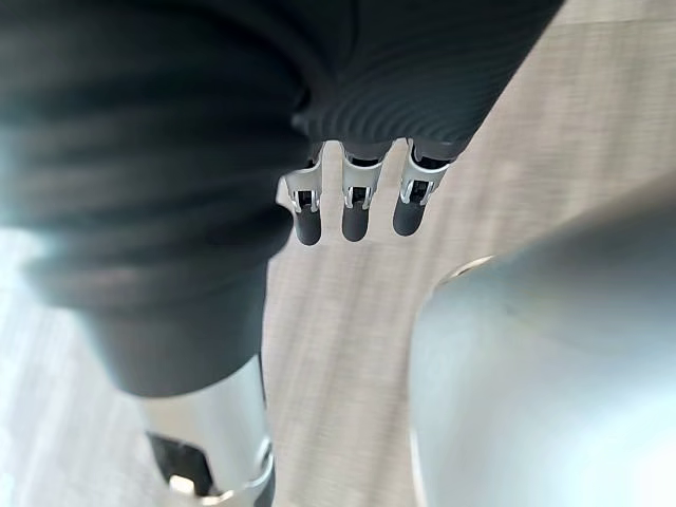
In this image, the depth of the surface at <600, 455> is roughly 116 mm.
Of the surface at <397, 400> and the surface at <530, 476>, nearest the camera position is the surface at <530, 476>.
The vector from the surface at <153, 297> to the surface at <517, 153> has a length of 682 mm.
